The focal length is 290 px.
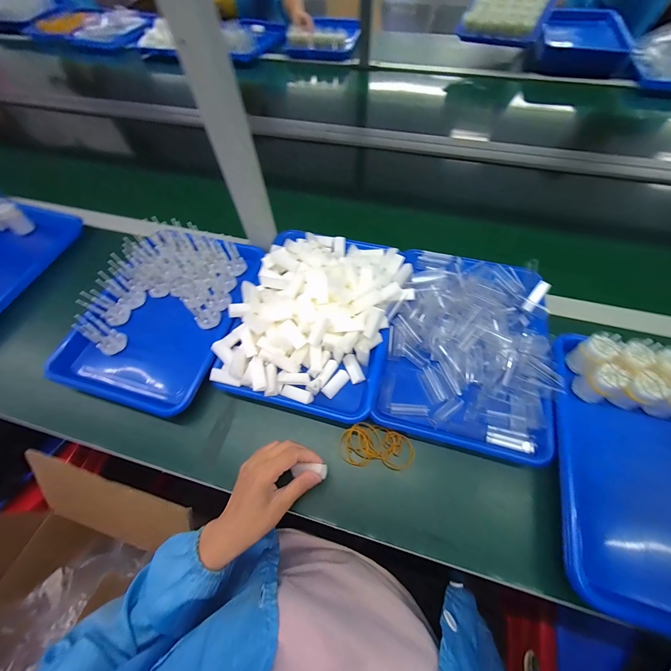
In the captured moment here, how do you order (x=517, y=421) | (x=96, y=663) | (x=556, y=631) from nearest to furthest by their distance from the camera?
(x=96, y=663)
(x=517, y=421)
(x=556, y=631)

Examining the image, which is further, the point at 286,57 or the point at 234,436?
the point at 286,57

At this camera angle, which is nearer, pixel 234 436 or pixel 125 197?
pixel 234 436

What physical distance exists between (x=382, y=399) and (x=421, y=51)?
1926 millimetres

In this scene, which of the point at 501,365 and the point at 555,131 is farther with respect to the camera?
the point at 555,131

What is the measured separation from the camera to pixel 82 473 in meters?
0.604

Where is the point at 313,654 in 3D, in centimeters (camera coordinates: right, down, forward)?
(-1.7, 25.3, 23.2)

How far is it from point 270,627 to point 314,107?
178.1 cm

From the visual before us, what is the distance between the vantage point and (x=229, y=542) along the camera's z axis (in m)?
0.310

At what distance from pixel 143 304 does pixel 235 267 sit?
18.0 centimetres

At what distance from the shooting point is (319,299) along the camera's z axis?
0.449 metres

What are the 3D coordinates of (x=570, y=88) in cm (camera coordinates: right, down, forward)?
(82.1, -86.4, 102.5)

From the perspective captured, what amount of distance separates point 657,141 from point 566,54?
746 millimetres

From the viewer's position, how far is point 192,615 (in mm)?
302

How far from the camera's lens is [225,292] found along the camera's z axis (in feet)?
1.696

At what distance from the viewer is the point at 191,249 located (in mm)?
535

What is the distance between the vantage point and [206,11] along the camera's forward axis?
0.304 metres

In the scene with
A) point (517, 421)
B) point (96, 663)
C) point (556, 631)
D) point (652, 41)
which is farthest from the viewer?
point (652, 41)

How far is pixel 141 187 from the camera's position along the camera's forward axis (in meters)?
1.061

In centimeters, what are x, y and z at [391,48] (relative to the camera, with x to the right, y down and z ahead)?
(28.5, -145.6, 149.0)

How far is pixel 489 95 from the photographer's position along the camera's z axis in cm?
110.6

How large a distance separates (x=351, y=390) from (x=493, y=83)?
1.314 m

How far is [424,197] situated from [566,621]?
118.9 cm
